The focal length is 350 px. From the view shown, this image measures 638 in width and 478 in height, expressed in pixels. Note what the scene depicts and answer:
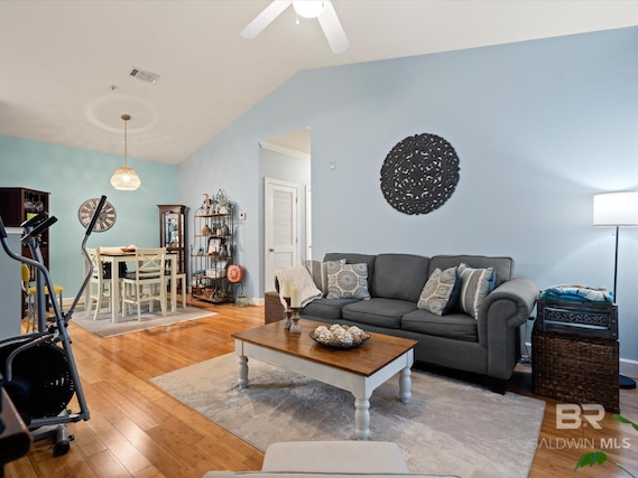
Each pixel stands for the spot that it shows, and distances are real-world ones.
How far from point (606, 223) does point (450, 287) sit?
3.78 ft

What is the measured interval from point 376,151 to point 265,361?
279 cm

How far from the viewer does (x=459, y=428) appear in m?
2.06

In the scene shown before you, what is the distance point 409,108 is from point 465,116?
0.62m

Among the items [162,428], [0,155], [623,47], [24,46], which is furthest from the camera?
[0,155]

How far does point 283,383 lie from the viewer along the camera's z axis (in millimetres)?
2642

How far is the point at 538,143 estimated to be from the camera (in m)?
3.21

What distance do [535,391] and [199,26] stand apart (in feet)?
14.8

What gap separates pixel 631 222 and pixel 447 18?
216 cm

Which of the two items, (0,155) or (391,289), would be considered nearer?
(391,289)

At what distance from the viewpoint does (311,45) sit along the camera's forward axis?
402cm

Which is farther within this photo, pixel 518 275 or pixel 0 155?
pixel 0 155

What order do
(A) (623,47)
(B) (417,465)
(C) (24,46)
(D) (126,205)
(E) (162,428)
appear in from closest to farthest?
(B) (417,465), (E) (162,428), (A) (623,47), (C) (24,46), (D) (126,205)

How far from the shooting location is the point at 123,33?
3.61 m

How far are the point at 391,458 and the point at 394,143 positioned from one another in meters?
3.55

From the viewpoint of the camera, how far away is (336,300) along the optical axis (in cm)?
352

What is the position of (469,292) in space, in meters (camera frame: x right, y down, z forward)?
(1.20, 0.43, 2.84)

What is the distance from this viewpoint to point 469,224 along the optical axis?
356 cm

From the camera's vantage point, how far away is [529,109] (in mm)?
3246

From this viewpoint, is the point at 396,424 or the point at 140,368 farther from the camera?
the point at 140,368

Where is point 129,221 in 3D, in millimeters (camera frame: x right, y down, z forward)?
(-3516, -333, 6432)

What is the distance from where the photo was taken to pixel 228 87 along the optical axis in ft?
16.1

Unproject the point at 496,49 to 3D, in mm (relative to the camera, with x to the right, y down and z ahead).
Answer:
(1680, -1801, 3394)
